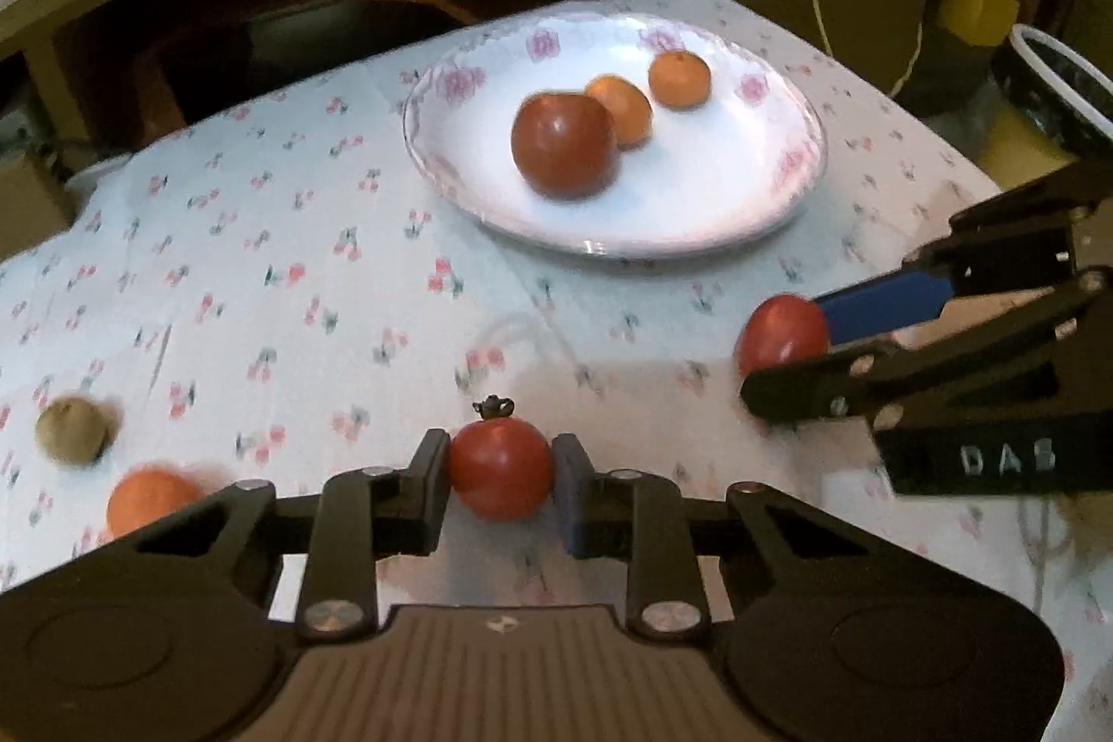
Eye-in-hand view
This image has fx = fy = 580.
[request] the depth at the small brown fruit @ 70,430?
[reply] approx. 161 millimetres
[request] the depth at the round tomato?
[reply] approx. 136 millimetres
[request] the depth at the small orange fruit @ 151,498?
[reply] approx. 137 millimetres
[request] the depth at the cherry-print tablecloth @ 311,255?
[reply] approx. 230 millimetres
